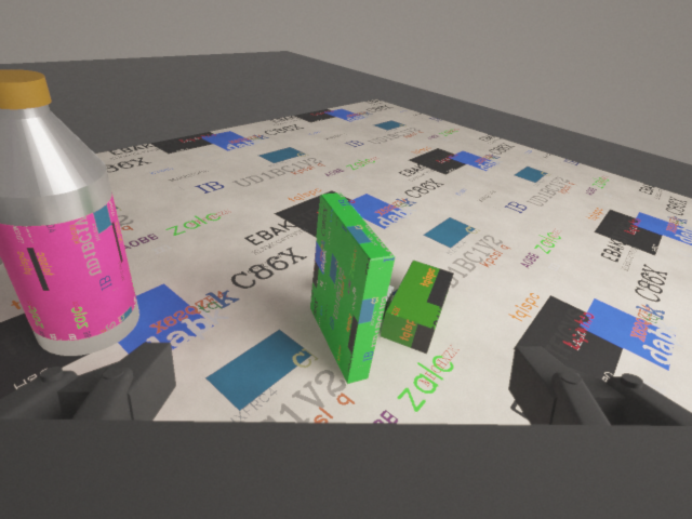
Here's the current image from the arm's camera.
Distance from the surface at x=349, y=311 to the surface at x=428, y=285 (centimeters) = 11
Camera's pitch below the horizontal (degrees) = 34
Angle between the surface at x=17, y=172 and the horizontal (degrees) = 59
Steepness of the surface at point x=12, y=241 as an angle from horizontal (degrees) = 90
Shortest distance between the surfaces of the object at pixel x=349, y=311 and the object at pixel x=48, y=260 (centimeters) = 14
